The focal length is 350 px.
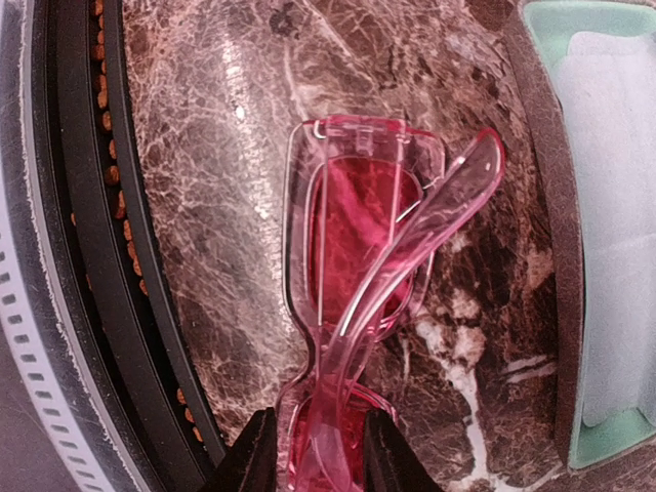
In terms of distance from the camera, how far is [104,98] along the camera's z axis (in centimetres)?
11.4

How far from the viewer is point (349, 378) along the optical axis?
101 millimetres

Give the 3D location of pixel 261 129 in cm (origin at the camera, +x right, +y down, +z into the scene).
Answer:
(-1.7, -3.6, 10.4)

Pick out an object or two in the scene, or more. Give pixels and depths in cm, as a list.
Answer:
- red sunglasses [349, 236]: 10.3 cm

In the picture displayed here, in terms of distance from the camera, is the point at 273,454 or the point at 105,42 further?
the point at 105,42

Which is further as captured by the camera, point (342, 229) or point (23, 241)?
point (23, 241)

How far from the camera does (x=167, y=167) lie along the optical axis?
0.110 metres

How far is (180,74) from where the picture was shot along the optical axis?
4.12 inches

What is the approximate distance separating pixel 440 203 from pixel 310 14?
0.236ft

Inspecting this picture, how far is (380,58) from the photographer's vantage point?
95mm

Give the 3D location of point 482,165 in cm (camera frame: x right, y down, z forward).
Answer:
(4.8, -2.4, 9.4)

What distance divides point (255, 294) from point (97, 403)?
0.102 m

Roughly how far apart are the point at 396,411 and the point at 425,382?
1.5cm

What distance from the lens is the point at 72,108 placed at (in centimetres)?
11.4

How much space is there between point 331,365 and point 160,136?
0.094 m

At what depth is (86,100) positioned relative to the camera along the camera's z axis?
112 millimetres

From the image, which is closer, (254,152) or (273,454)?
(273,454)

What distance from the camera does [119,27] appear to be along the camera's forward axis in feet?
0.347
